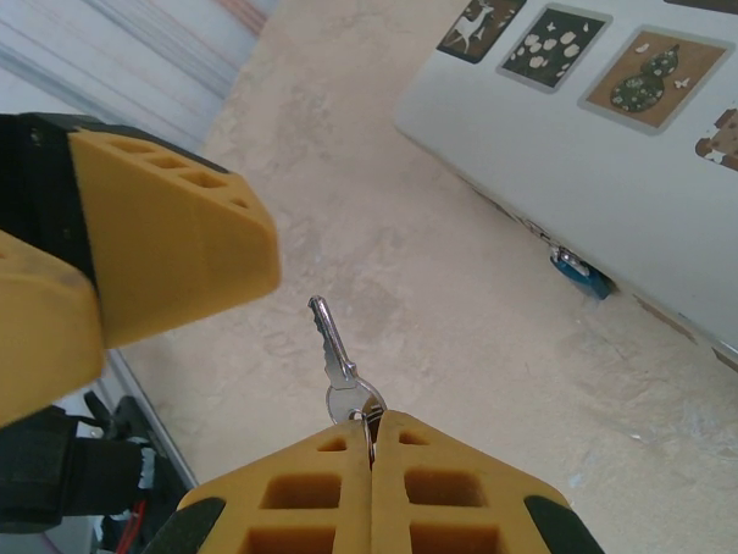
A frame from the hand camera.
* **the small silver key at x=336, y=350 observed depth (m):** 0.105
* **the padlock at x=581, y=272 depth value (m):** 0.217
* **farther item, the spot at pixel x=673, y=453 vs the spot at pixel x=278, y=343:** spot at pixel x=278, y=343
